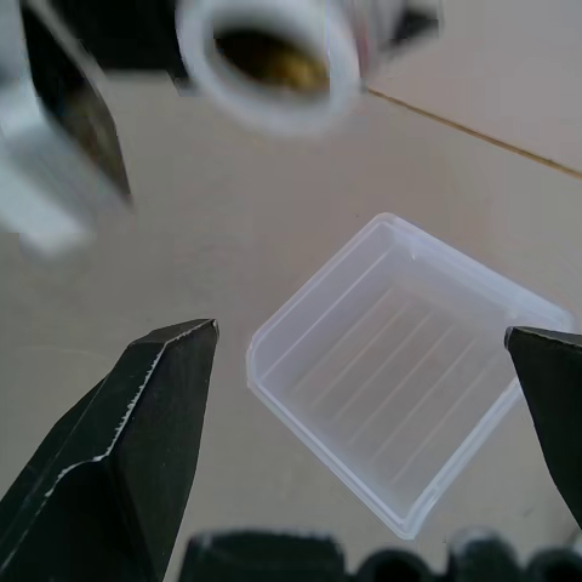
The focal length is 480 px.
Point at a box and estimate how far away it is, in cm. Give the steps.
Position in the image: (409, 389)
Opposite edges: (318, 456), (469, 259)
Span in the image = sqrt((469 - 318)**2 + (456 - 259)**2) = 248 px
Real span ~ 11.4 cm
Depth = focal length * real span / span in the image = 480 * 11.4 / 248 = 22.1 cm
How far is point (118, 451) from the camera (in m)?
0.060
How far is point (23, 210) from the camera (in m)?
0.097
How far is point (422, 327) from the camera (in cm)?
24.6
